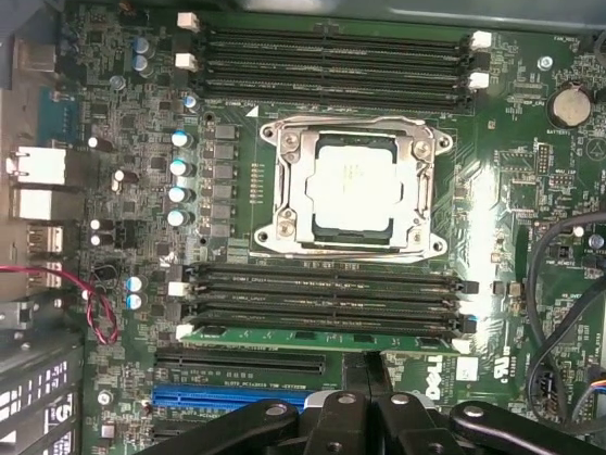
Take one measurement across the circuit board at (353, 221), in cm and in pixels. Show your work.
Actual span ≈ 26.0 cm
Edge pixels: (122, 235), (599, 207)
Apparent span = √((599 − 122)² + (235 − 207)²) = 478 px
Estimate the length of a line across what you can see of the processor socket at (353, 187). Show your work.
Actual span ≈ 8.3 cm
Edge pixels: (275, 183), (431, 191)
Apparent span = √((431 − 275)² + (191 − 183)²) = 156 px
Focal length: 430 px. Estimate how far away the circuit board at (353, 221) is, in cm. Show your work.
Depth = focal length × actual span ÷ apparent span = 430 × 26.0 ÷ 478 = 23.4 cm
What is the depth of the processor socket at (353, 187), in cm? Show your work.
Depth = focal length × actual span ÷ apparent span = 430 × 8.3 ÷ 156 = 22.9 cm
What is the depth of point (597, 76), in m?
0.231
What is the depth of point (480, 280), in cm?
23.4
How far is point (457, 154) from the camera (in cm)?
23.1
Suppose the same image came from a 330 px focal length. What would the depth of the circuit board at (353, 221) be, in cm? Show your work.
Depth = focal length × actual span ÷ apparent span = 330 × 26.0 ÷ 478 = 17.9 cm
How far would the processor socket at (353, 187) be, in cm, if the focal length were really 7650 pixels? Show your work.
Depth = focal length × actual span ÷ apparent span = 7650 × 8.3 ÷ 156 = 407.0 cm
